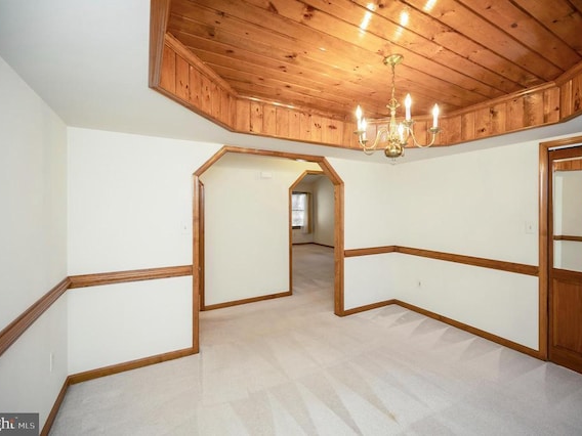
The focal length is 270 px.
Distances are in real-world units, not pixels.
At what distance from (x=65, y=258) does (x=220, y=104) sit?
1.81 m

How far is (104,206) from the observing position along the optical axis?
2.50 m

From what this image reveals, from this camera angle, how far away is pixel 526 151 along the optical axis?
2.77 meters

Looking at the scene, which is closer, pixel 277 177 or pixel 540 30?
pixel 540 30

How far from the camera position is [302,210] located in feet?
36.4

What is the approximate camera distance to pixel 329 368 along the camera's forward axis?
2.50 metres

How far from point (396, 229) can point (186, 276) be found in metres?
3.11

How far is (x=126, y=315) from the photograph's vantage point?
8.44 feet

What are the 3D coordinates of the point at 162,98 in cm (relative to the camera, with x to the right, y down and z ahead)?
(-81, -75, 175)

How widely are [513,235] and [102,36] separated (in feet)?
12.2

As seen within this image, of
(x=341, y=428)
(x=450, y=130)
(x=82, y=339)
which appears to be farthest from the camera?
(x=450, y=130)

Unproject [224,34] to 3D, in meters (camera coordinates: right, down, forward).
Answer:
(-0.37, -1.03, 1.54)

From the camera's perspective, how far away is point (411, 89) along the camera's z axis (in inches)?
88.5

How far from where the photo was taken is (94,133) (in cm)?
244

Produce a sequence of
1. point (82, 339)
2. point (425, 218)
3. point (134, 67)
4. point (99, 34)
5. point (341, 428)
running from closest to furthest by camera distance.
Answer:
point (99, 34) → point (134, 67) → point (341, 428) → point (82, 339) → point (425, 218)

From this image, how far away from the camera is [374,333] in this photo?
325 centimetres

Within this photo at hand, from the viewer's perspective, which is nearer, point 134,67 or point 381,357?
point 134,67

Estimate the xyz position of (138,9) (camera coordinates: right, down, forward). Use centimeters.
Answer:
(-52, -71, 95)

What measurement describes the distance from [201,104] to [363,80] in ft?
4.02

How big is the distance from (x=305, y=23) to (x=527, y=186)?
110 inches

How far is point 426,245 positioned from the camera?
386cm

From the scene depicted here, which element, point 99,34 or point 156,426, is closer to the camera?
point 99,34

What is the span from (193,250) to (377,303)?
2787mm
